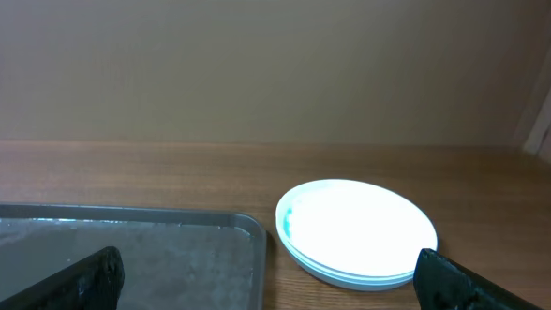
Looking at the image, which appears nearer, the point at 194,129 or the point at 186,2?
the point at 186,2

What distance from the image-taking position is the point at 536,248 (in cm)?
37.4

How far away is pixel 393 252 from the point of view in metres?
0.351

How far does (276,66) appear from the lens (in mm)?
554

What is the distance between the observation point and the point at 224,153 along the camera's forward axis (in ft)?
1.922

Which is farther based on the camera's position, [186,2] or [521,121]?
[521,121]

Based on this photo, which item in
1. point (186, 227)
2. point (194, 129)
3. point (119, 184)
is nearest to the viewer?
point (186, 227)

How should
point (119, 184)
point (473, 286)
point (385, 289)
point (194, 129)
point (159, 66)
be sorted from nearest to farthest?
1. point (473, 286)
2. point (385, 289)
3. point (119, 184)
4. point (159, 66)
5. point (194, 129)

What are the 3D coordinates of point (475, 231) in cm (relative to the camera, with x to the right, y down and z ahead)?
(26.0, 10.0, 39.8)

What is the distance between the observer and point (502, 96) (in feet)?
1.945

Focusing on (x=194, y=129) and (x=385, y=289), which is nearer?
(x=385, y=289)

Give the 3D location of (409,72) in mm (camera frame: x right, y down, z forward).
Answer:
(248, -153, 565)

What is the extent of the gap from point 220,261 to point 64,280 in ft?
0.927

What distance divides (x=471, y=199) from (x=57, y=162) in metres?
0.698

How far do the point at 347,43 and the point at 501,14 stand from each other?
26.7cm

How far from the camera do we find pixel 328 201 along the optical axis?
42.8 centimetres

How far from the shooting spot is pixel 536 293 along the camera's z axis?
31.5 cm

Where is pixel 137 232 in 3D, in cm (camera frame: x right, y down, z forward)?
(-17.2, 9.7, 37.4)

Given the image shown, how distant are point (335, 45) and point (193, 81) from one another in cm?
26.7

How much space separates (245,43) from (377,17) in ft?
0.761

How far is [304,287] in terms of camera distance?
312mm

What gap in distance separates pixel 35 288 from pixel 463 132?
714 millimetres

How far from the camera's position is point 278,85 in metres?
0.571
